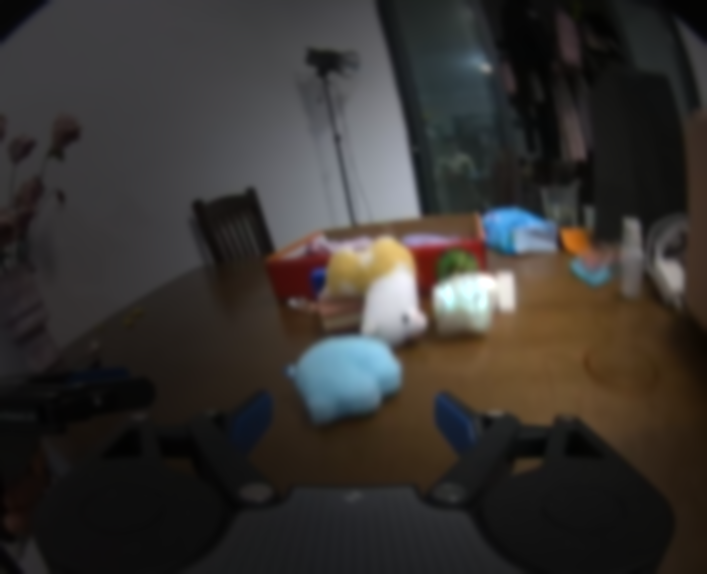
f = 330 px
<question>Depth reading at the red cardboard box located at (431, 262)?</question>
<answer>0.412m</answer>
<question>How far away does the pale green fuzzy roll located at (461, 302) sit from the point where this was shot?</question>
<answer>0.307m</answer>
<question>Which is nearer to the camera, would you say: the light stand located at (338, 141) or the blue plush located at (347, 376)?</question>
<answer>the blue plush</answer>
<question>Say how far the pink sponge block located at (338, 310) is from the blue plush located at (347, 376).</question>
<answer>0.137m</answer>
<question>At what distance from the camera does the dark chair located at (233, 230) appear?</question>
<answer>1.186m</answer>
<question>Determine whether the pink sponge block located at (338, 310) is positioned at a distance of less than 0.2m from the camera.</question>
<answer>no</answer>
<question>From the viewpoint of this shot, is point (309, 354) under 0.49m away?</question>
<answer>yes</answer>
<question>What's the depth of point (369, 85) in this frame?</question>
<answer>1.645m</answer>
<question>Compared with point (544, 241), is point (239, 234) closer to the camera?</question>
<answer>no</answer>
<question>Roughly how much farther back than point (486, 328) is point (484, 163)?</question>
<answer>1.515m</answer>
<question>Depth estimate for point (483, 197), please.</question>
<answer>1.952m</answer>
